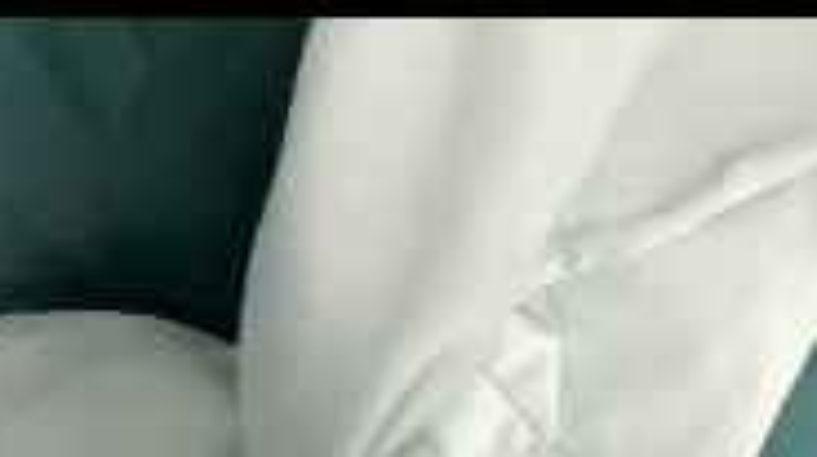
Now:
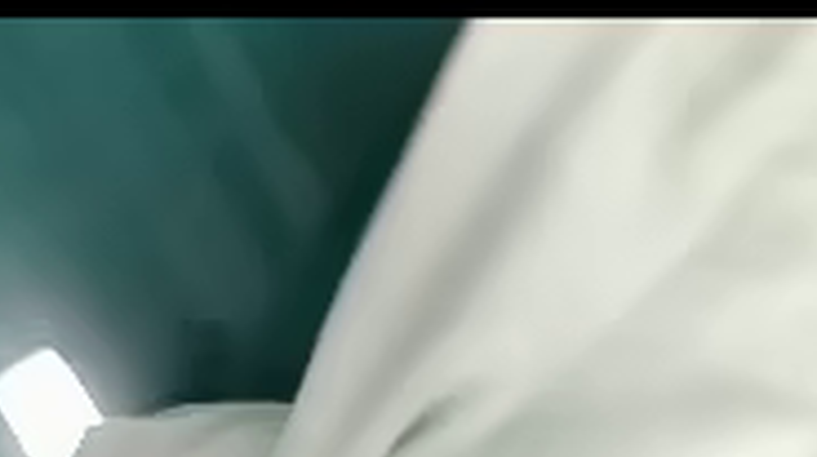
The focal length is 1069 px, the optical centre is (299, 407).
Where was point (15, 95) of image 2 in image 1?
out of view
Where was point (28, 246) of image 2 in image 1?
out of view
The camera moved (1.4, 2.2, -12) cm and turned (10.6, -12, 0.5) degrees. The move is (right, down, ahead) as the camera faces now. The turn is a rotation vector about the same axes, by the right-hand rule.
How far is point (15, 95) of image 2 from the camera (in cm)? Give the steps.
Match in image 1: out of view, so can't triangulate
Estimated depth ≈ 33.2 cm
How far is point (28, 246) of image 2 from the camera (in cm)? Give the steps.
Match in image 1: out of view, so can't triangulate
Estimated depth ≈ 33.9 cm
